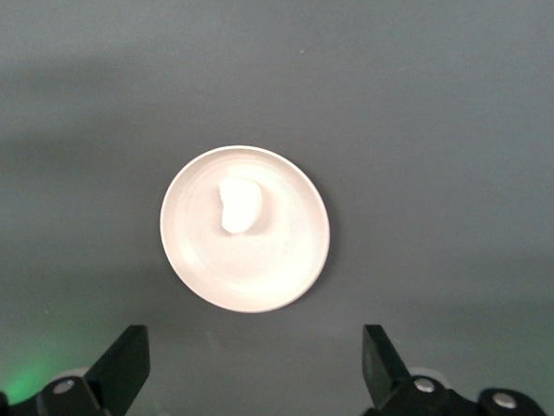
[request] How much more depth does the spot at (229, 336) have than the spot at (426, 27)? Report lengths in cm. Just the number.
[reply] 10.0
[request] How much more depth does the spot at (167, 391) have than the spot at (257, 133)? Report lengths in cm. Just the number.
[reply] 8.6
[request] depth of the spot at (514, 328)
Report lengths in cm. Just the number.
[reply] 42.8
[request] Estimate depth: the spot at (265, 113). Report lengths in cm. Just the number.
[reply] 41.2
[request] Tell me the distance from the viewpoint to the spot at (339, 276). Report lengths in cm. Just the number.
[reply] 44.1
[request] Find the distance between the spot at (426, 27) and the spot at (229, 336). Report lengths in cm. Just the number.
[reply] 42.5
